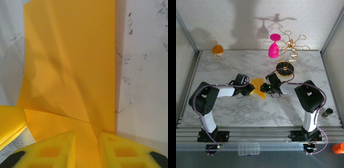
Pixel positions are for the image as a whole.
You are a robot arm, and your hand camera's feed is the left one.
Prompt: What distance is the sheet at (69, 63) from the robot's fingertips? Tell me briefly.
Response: From the end effector fingertips to the sheet at (69, 63) it is 5.6 centimeters.

